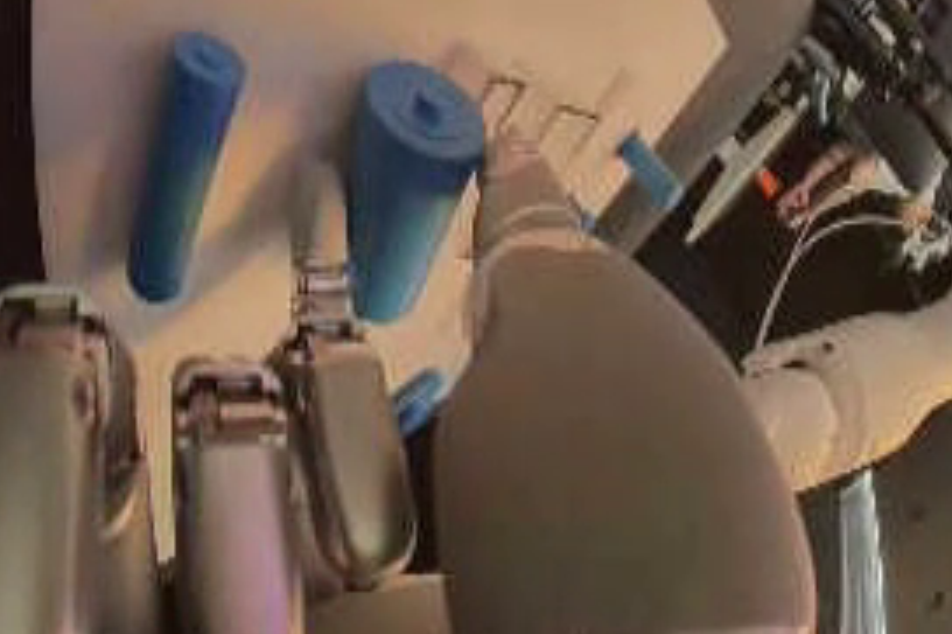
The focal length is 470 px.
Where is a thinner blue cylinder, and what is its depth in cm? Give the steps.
Pixel: (183, 159)
Opposite edges: (150, 304), (211, 37)
Size in pixels = sqrt((211 - 150)^2 + (304 - 37)^2) = 274 px
Physical size: about 5.0 cm
Depth = focal length * physical size / size in pixels = 470 * 5.0 / 274 = 8.6 cm
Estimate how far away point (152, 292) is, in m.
0.10
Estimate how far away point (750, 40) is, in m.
0.33
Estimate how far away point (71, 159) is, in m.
0.08
